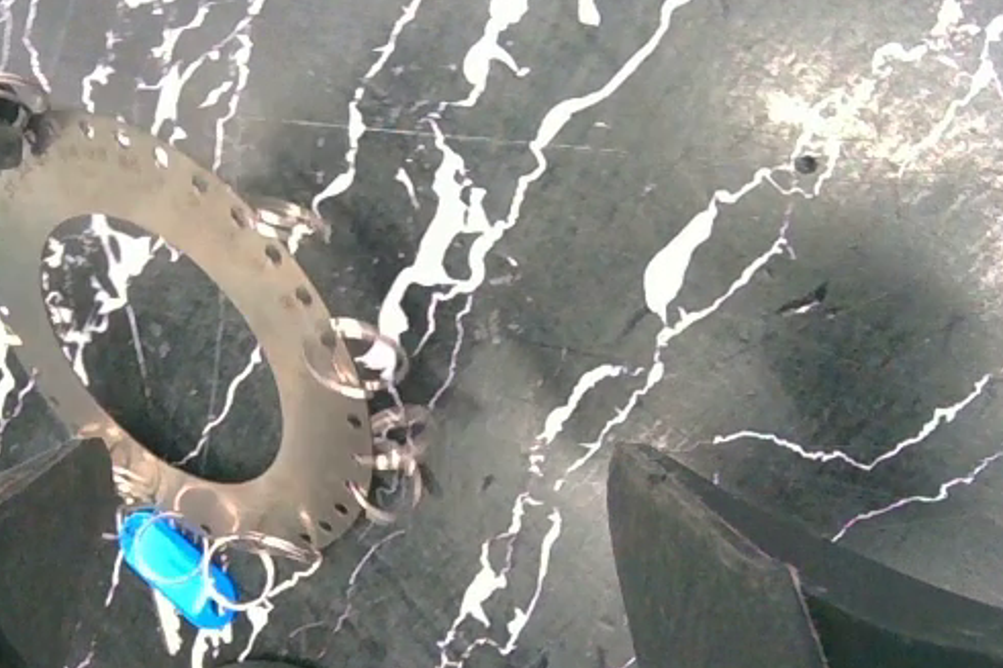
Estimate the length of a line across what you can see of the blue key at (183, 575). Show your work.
Real span: about 4.8 cm
Endpoints: (126, 520), (230, 620)
Span in the image = sqrt((230 - 126)^2 + (620 - 520)^2) = 144 px
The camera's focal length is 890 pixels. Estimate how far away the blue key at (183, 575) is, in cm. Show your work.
Depth = focal length * real span / span in the image = 890 * 4.8 / 144 = 29.7 cm
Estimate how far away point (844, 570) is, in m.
0.09
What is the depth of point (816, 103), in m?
0.18
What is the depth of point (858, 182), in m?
0.18
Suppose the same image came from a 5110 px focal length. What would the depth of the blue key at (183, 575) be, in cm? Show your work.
Depth = focal length * real span / span in the image = 5110 * 4.8 / 144 = 170.3 cm
